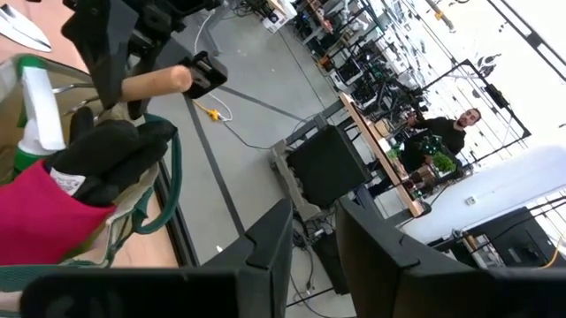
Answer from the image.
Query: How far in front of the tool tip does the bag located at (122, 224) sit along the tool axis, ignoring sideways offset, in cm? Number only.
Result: 9.8
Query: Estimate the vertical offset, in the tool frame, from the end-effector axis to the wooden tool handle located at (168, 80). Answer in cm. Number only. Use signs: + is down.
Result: -4.0
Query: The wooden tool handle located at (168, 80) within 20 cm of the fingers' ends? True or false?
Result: True.
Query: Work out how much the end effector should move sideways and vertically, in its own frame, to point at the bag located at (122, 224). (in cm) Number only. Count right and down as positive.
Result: (-14.0, 7.2)
